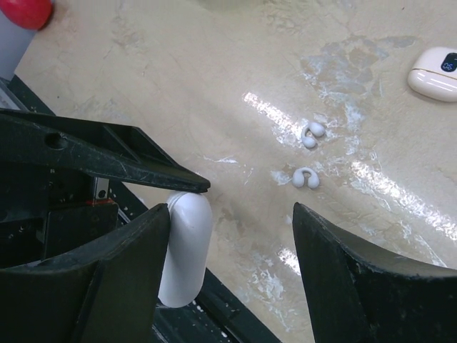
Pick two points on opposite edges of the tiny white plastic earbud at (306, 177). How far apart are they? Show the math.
True size ≈ 2.7 cm
Opposite edges: (292, 177), (318, 177)
Size in pixels = 318 - 292 = 26 px
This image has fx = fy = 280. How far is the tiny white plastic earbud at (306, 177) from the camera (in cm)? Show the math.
Depth = focal length * true size / size in pixels = 280 * 2.7 / 26 = 29.1 cm
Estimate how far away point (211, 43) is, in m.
0.376
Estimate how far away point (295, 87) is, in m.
0.325
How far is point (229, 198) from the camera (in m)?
0.339
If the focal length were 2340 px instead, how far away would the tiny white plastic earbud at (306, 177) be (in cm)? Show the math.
Depth = focal length * true size / size in pixels = 2340 * 2.7 / 26 = 243.0 cm
